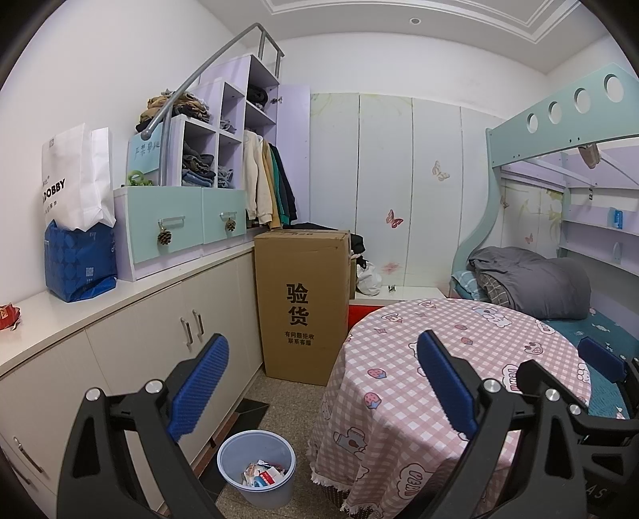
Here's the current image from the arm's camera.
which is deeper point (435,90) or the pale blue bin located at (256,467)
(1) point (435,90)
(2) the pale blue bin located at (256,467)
1
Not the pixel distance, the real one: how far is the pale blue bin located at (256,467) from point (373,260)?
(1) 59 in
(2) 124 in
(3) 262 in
1
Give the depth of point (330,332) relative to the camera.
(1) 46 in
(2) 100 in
1
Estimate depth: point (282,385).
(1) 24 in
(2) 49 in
2
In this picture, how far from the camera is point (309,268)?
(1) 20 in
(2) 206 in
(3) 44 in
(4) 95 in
3
